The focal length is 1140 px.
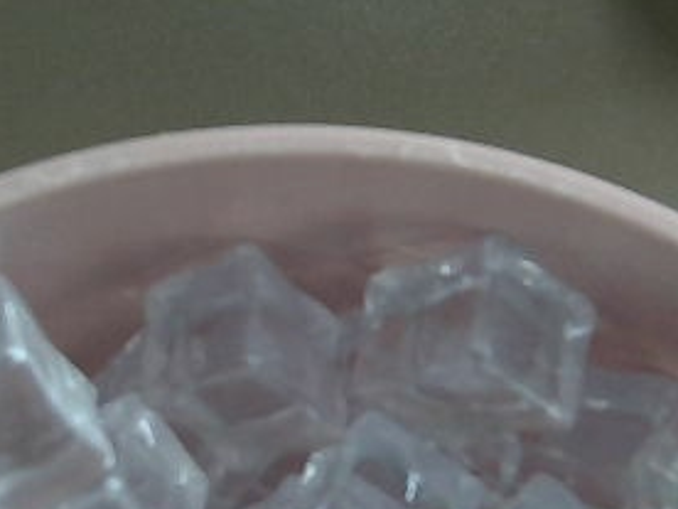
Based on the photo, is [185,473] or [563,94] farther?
[563,94]

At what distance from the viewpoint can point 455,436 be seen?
15.7 cm

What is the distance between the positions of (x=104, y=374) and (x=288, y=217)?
35 mm

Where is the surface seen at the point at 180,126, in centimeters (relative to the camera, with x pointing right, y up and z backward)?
(-3.2, 2.5, -22.9)

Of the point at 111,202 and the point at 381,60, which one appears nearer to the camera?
the point at 111,202

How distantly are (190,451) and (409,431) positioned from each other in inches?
1.22

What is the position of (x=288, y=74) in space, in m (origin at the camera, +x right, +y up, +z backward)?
(-0.010, 0.036, -0.233)

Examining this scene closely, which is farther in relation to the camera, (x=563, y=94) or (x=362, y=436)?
(x=563, y=94)

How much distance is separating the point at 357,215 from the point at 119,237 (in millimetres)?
31

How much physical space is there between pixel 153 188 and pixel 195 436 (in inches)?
1.50

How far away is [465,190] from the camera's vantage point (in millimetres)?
142

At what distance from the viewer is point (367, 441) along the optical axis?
158mm

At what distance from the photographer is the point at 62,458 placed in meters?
0.15

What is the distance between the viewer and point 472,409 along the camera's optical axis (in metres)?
0.15

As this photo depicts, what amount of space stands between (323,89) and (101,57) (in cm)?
4.5

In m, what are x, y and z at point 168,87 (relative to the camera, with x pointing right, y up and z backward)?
(-0.034, 0.033, -0.230)

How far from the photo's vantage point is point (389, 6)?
0.24m

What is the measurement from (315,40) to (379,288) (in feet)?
0.32

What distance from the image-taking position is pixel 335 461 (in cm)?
15.8

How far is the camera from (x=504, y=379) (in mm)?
153

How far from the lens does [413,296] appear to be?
15.2 cm
